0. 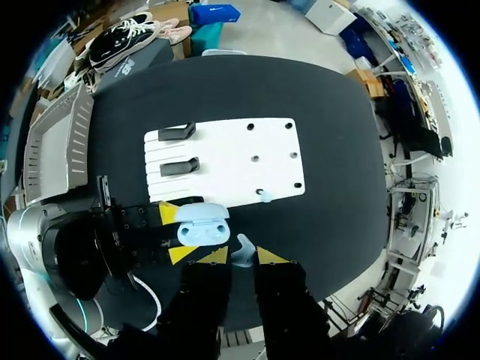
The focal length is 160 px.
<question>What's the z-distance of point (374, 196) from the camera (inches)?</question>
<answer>15in</answer>
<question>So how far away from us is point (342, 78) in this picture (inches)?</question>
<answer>13in</answer>
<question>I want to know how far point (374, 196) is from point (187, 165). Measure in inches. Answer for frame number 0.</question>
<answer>21in</answer>
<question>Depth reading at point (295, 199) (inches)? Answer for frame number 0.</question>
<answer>12in</answer>
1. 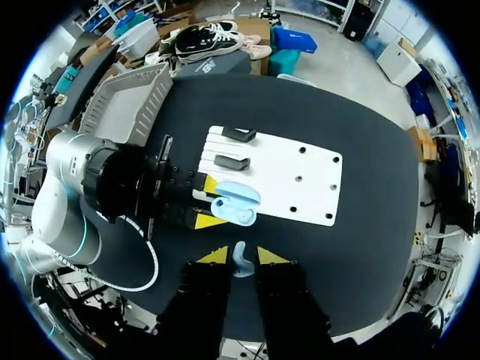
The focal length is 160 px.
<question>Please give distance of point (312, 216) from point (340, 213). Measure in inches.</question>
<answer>3in</answer>
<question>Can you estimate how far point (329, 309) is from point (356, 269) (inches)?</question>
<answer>5in</answer>
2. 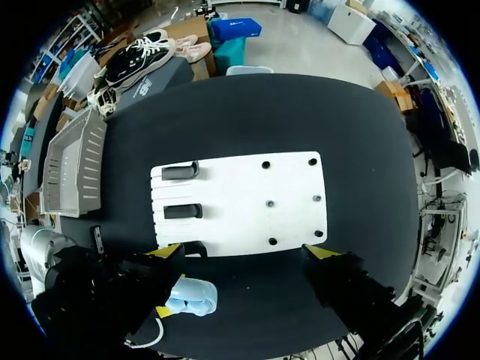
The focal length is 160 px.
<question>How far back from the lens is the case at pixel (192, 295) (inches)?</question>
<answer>4in</answer>
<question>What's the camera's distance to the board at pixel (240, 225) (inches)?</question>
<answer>10in</answer>
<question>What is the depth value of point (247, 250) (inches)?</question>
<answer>9in</answer>
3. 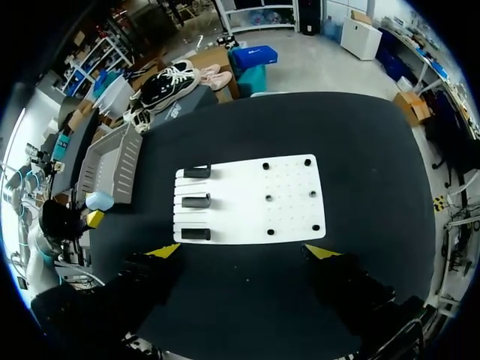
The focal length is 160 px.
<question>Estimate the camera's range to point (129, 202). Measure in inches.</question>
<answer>14in</answer>
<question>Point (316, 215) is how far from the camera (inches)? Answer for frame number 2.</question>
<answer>10in</answer>
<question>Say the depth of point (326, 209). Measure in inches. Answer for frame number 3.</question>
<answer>10in</answer>
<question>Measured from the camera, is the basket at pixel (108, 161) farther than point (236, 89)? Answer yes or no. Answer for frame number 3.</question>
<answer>no</answer>
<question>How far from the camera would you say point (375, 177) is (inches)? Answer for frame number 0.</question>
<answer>15in</answer>
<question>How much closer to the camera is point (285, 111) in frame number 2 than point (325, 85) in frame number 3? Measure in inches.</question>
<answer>37in</answer>
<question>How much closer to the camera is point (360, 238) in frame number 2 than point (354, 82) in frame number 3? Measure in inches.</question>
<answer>35in</answer>
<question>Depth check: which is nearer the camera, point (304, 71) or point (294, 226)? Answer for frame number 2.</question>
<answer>point (294, 226)</answer>
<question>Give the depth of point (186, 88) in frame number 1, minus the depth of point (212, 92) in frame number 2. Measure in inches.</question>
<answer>3in</answer>
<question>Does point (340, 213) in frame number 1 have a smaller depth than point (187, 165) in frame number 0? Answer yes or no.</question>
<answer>no</answer>
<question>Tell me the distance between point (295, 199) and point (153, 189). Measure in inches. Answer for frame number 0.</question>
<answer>11in</answer>
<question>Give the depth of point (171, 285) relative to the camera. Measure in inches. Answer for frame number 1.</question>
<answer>12in</answer>
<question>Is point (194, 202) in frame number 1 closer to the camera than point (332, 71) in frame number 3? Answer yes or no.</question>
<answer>yes</answer>
